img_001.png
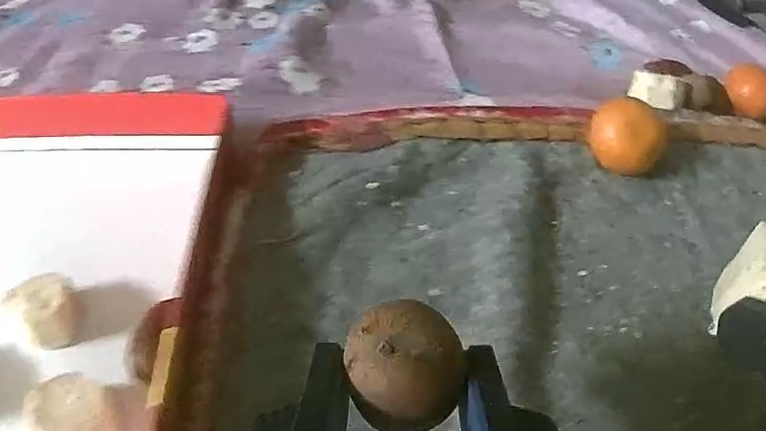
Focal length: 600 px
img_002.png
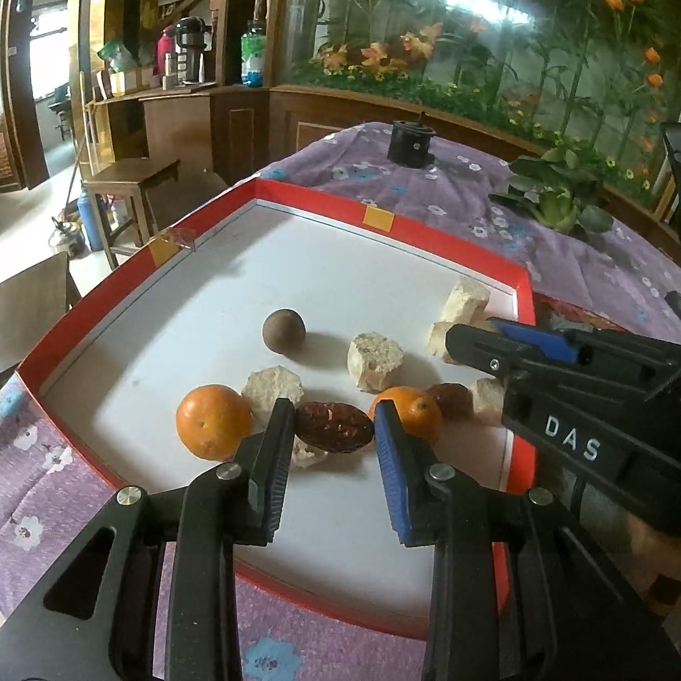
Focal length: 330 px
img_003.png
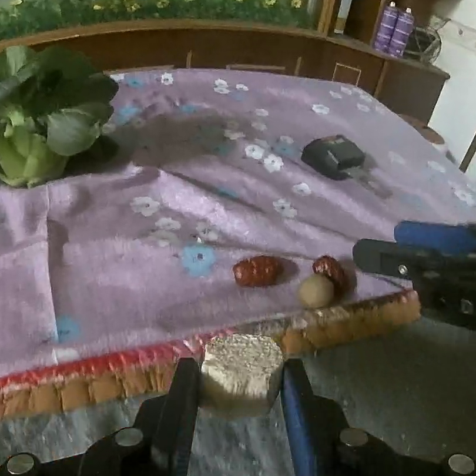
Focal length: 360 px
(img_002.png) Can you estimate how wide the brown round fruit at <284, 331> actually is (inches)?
1.0 in.
